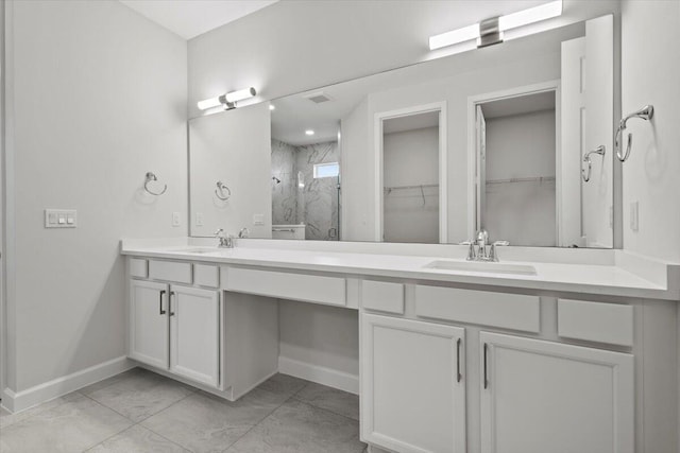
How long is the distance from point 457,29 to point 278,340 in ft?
7.13

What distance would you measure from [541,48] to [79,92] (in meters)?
2.61

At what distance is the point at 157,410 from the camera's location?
6.13 feet

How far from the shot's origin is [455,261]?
164 cm

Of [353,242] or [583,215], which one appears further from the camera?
[353,242]

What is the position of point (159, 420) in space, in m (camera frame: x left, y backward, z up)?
(0.93, -1.77, -1.01)

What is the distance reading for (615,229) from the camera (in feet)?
4.73

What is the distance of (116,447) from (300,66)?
231 centimetres

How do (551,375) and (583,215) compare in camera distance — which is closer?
(551,375)

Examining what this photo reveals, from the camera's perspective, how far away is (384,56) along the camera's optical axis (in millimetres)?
1954

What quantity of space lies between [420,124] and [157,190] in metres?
1.98

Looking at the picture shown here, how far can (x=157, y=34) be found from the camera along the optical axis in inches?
102

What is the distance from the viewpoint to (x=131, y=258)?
2334 millimetres

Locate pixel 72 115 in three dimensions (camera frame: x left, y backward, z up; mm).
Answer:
(1639, -2090, 684)

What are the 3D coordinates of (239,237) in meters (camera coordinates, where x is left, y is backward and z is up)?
(0.74, -2.53, -0.08)

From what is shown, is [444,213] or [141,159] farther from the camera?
[141,159]

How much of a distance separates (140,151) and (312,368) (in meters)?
1.96

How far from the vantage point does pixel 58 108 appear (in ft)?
6.64

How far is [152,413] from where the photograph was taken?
1837 millimetres

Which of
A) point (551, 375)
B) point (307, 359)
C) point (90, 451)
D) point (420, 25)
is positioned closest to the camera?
point (551, 375)

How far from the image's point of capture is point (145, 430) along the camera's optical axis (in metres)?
1.68

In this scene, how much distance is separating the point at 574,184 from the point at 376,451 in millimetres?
1469

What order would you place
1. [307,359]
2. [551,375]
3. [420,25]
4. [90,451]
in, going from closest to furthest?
[551,375] → [90,451] → [420,25] → [307,359]
